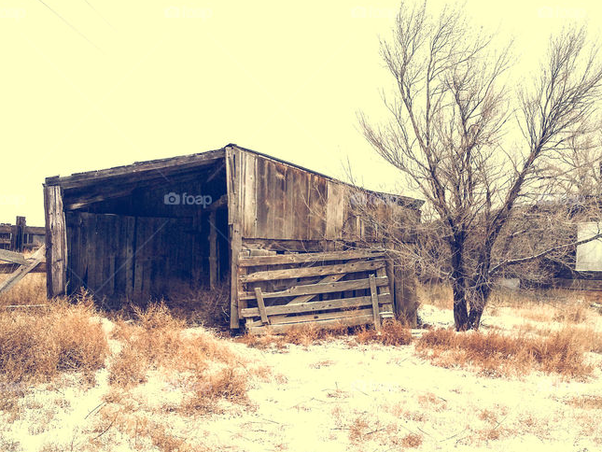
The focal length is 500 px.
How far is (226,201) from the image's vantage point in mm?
11674

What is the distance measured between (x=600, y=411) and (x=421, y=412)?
2315 mm

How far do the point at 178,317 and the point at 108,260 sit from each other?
3064mm

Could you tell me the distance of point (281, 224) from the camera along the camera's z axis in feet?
37.5

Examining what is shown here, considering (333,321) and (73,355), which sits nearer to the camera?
(73,355)

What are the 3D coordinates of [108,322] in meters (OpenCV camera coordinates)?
(-3.85, 1.98, 10.55)

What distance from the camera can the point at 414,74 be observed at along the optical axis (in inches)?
463

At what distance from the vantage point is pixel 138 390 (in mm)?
6779

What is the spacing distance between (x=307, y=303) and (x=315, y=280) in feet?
2.09

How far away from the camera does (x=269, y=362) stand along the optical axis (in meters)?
8.61

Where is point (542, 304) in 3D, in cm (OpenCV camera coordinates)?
(819, 267, 1610)

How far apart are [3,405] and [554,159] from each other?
34.7ft

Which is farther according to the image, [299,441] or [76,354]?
[76,354]

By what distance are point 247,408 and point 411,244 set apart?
6403 mm

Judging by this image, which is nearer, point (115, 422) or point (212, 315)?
point (115, 422)

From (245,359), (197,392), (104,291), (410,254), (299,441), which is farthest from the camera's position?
(104,291)

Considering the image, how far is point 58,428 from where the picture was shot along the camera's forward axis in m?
5.56

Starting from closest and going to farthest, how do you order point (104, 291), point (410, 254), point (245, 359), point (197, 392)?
point (197, 392) → point (245, 359) → point (410, 254) → point (104, 291)

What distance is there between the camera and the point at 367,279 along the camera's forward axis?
11.9 metres

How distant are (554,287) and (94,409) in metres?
15.9

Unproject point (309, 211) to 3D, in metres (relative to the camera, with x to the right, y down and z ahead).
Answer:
(0.23, -0.33, 11.93)

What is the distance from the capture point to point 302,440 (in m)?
5.28

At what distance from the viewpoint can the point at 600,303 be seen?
15.7 m
